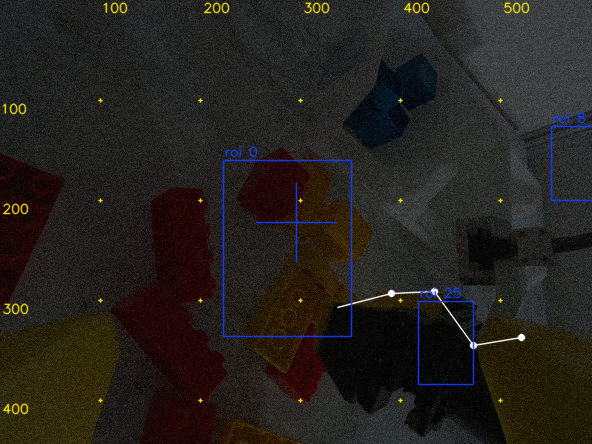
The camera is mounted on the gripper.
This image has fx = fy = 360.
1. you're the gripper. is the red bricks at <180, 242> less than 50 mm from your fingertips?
No
